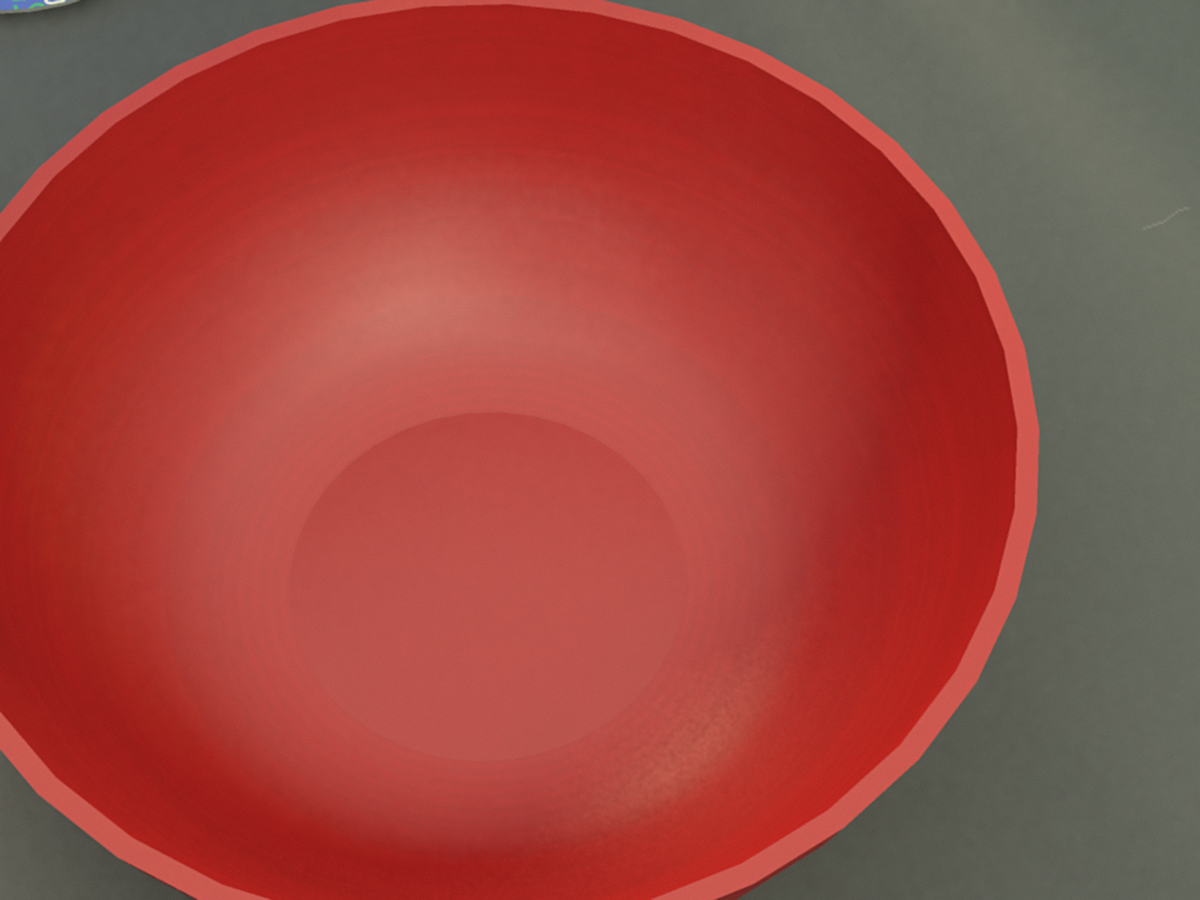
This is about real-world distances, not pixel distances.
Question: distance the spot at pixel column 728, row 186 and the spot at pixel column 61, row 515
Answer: The spot at pixel column 728, row 186 and the spot at pixel column 61, row 515 sit about 12 cm from each other.

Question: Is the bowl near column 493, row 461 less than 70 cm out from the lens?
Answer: Yes.

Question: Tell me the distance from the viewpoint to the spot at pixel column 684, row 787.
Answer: From the lens, the spot at pixel column 684, row 787 is about 33 cm away.

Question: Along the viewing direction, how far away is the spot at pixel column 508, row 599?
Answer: In camera coordinates, the spot at pixel column 508, row 599 has a depth of 35 cm.

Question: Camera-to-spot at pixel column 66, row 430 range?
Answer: The spot at pixel column 66, row 430 lies at roughly 34 cm from the camera.

